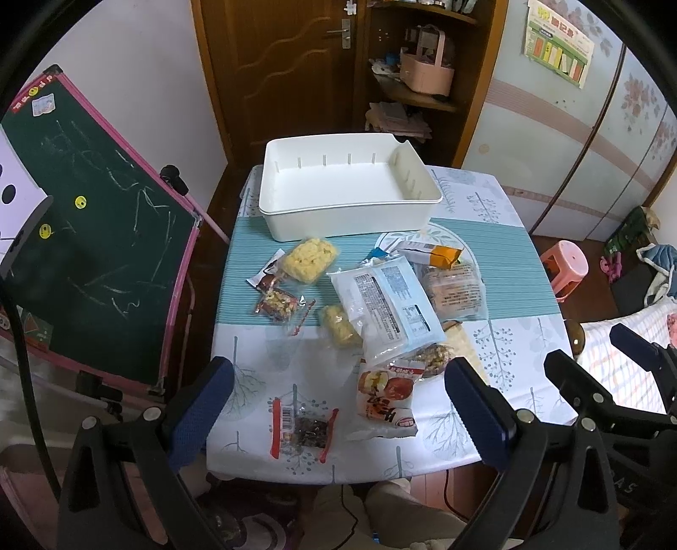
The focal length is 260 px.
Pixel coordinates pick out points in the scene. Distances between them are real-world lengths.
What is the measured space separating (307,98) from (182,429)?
163.0cm

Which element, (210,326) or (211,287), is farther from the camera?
(211,287)

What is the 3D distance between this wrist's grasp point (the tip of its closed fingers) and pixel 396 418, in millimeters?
202

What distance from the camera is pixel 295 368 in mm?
354

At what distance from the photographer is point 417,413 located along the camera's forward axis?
0.321 metres

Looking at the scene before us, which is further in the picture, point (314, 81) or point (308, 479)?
point (314, 81)

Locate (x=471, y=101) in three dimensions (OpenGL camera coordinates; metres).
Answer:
(0.499, 0.690, -0.686)

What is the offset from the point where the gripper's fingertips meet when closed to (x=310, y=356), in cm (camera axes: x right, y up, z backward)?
(-3.7, -6.4, -23.3)

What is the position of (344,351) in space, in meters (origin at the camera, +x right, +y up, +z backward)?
(0.011, -0.092, -0.367)

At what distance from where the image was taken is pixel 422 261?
15.86 inches

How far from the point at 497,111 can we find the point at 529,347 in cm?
92.4

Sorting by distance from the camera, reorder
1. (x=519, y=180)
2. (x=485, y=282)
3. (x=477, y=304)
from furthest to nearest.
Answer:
(x=519, y=180) → (x=485, y=282) → (x=477, y=304)

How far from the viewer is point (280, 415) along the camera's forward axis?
0.321m

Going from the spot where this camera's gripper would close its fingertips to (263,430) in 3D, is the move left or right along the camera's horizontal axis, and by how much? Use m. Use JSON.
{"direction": "left", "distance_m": 0.100}

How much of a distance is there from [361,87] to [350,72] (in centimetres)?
11.3

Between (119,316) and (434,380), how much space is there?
0.590 metres

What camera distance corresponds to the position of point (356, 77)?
1.091 m

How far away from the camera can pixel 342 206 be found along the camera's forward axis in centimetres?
39.3

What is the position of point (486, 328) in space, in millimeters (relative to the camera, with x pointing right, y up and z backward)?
(251, -70, -381)

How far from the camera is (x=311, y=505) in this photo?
2.333ft

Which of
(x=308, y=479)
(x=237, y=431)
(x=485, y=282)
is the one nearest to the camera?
(x=308, y=479)

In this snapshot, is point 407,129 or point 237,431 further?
point 407,129

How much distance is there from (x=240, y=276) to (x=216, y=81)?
4.635 ft

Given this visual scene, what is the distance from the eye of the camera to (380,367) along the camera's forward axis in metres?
0.326

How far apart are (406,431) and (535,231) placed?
1730 mm

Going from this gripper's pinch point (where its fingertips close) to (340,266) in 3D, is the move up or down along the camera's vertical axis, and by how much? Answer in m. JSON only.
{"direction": "up", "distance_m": 0.069}

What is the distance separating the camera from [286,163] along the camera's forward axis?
546mm
